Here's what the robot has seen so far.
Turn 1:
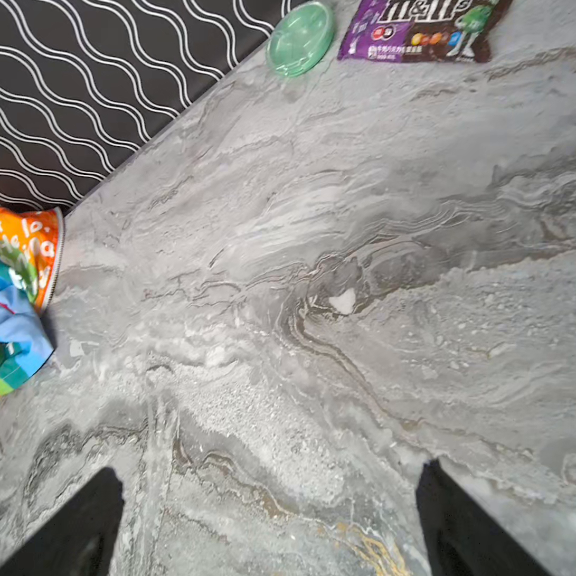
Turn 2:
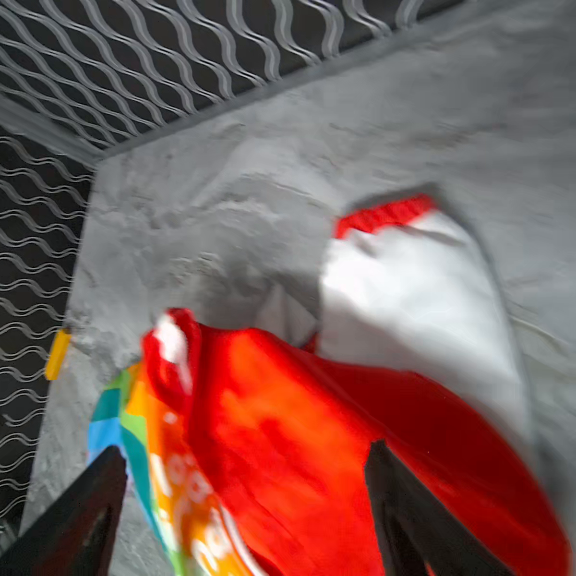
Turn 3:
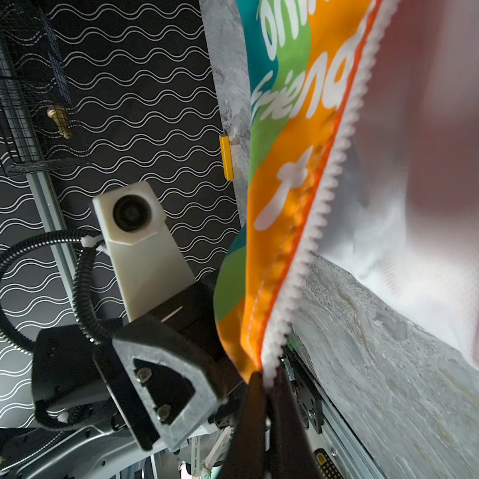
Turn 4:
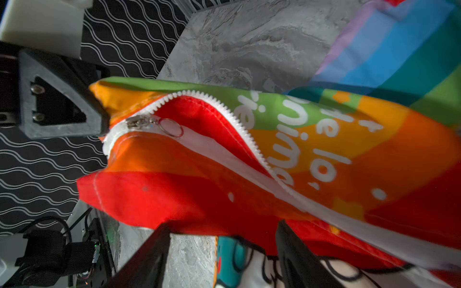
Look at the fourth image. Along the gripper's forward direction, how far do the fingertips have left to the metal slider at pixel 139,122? Approx. 0.048 m.
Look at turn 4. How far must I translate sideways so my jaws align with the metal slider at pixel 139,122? 0.058 m left or so.
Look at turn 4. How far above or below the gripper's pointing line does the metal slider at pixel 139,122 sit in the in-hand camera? Roughly 0.046 m up.
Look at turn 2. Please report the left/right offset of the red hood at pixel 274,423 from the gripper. It comes to 0.024 m right.
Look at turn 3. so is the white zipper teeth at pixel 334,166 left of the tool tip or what No
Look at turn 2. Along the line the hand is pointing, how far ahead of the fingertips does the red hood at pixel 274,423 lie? Approx. 0.104 m.
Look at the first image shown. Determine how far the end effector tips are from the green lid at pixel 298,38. The green lid at pixel 298,38 is 0.381 m away.
